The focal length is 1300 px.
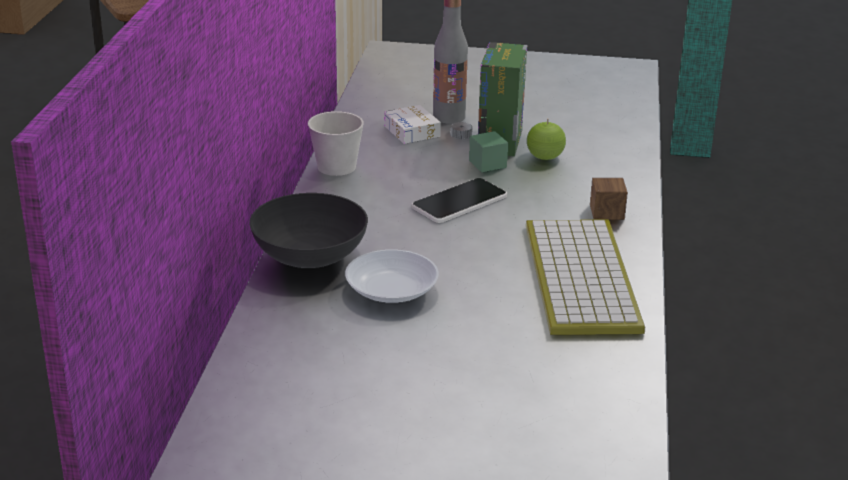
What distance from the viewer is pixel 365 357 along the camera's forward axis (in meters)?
1.72

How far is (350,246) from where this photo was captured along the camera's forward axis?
187.9 centimetres

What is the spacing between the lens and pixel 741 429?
2.71m

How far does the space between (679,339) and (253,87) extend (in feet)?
4.37

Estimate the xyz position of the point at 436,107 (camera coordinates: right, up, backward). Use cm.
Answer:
(2.3, 24.0, -235.7)

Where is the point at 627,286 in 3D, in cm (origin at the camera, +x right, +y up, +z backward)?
(29.0, -6.6, -185.8)

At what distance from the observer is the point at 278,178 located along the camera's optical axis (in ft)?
7.62

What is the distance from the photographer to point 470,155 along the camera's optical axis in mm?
2218

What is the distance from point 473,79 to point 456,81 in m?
0.22

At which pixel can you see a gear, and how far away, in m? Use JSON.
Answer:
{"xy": [461, 130], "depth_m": 2.298}

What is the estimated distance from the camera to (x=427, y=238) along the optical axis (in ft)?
6.55

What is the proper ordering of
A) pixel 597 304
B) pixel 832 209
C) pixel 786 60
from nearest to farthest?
pixel 597 304 → pixel 832 209 → pixel 786 60

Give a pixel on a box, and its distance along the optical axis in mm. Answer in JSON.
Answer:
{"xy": [412, 124], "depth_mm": 2285}

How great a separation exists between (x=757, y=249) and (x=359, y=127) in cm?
156.4

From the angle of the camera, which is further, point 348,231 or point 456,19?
point 456,19

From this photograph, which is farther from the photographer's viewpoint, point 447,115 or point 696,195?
point 696,195

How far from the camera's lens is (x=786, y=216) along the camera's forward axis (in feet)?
11.54

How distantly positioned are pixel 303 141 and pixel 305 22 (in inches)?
8.98

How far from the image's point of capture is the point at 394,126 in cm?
230.3
